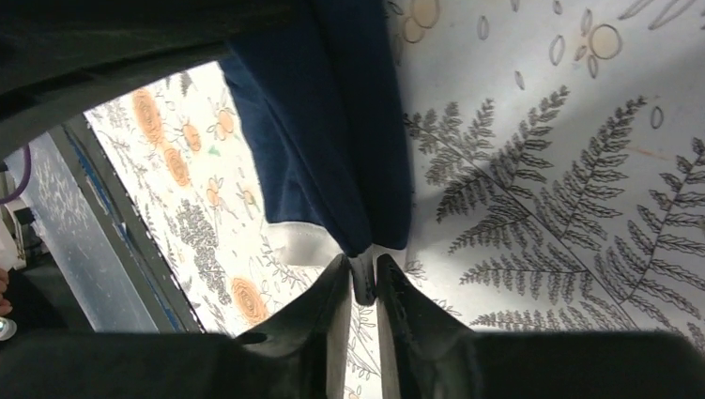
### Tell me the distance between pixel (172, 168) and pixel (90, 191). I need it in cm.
21.1

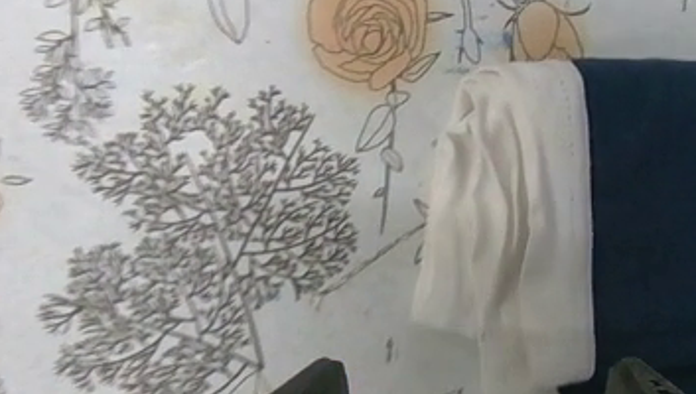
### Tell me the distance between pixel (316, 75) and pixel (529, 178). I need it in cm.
5.2

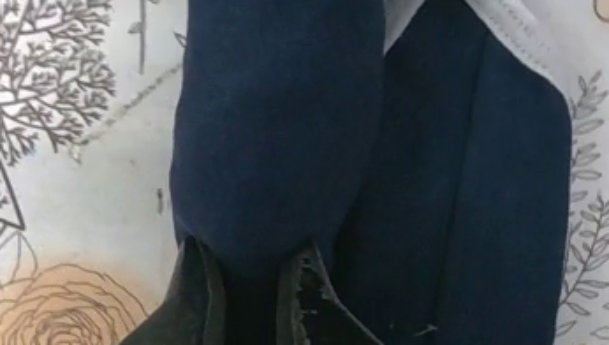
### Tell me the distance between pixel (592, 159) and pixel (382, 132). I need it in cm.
5.3

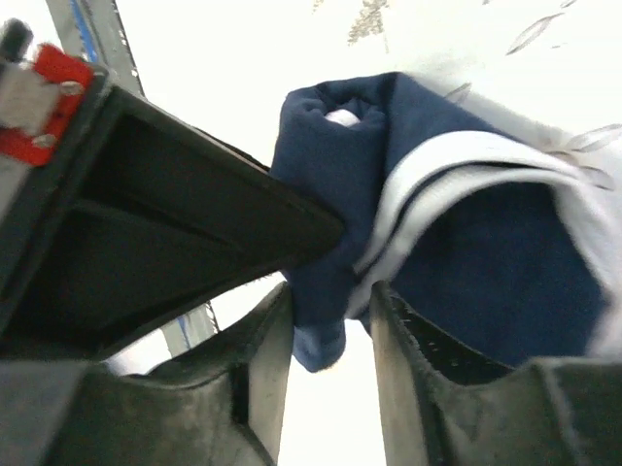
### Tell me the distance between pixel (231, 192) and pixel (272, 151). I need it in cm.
7.6

